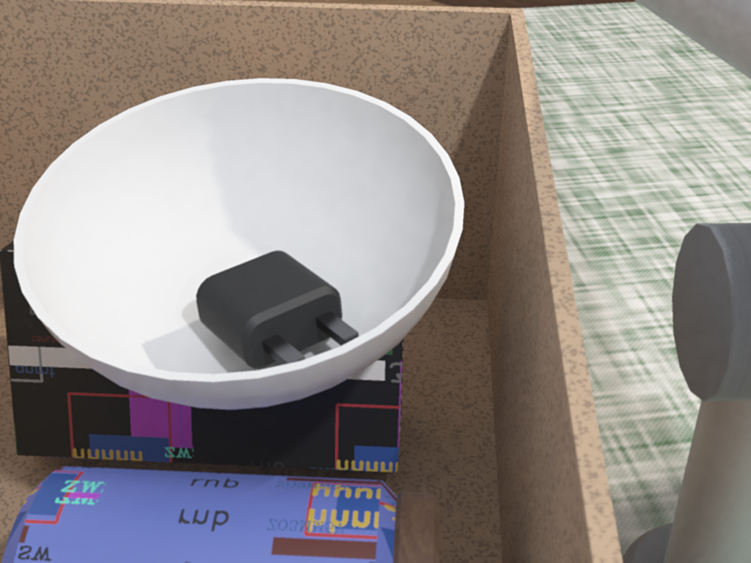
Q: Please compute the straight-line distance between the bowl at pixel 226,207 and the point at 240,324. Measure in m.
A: 0.091m
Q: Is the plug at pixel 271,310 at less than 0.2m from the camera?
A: Nope
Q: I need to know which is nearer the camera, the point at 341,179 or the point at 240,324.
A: The point at 240,324
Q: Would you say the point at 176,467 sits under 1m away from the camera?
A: Yep
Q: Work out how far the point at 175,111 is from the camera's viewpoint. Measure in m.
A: 0.434m
